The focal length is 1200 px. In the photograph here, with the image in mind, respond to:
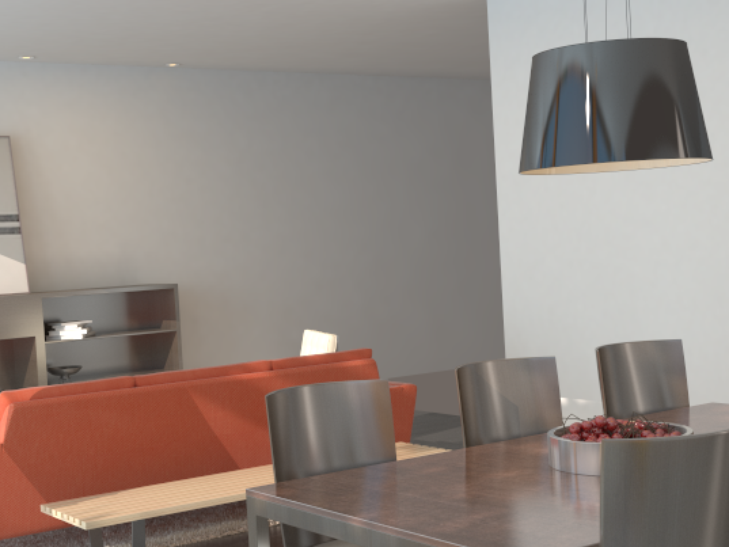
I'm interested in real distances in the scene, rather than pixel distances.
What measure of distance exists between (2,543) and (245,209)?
6.08 m

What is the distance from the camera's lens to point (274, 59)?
1099 centimetres

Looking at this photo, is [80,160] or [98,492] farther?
[80,160]

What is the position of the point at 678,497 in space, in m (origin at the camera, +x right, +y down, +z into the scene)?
(0.67, 0.48, 2.61)

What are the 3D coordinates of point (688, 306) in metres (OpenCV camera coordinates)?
(1.98, 0.20, 7.48)

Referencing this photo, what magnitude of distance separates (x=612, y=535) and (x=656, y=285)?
5239 mm

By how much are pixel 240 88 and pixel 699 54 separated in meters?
5.33

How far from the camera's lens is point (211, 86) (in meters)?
11.4

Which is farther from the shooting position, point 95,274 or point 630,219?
point 95,274

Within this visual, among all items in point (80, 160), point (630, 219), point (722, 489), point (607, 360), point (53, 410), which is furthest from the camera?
point (80, 160)

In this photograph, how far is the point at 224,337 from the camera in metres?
11.4

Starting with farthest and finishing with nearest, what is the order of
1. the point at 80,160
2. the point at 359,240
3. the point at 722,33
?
1. the point at 359,240
2. the point at 80,160
3. the point at 722,33

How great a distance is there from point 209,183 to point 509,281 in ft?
12.2

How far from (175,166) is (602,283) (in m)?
4.66

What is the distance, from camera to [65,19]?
859cm

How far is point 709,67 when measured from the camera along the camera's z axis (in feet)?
23.8

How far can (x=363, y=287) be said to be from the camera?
40.7ft

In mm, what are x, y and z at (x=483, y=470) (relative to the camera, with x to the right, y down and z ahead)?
(359, 595, 3649)

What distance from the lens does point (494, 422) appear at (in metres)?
4.34

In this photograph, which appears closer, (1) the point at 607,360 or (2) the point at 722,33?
(1) the point at 607,360

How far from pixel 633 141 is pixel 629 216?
14.9 feet

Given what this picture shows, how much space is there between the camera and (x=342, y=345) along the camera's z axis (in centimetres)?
1223

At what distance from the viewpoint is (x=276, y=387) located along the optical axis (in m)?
6.04
